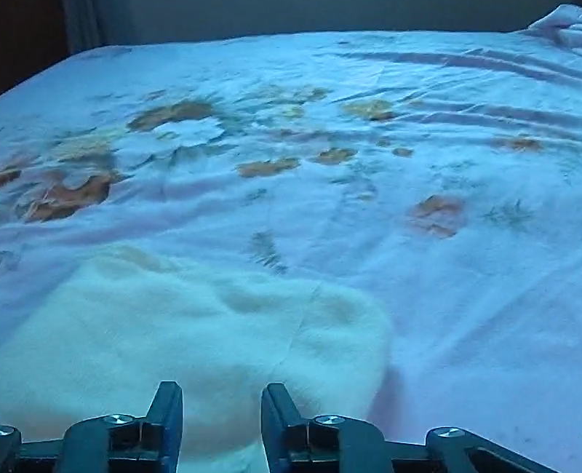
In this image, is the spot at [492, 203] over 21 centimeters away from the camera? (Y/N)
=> Y
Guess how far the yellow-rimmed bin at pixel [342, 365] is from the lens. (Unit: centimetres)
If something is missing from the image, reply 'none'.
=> none
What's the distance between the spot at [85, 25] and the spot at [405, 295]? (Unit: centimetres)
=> approx. 194.8 centimeters
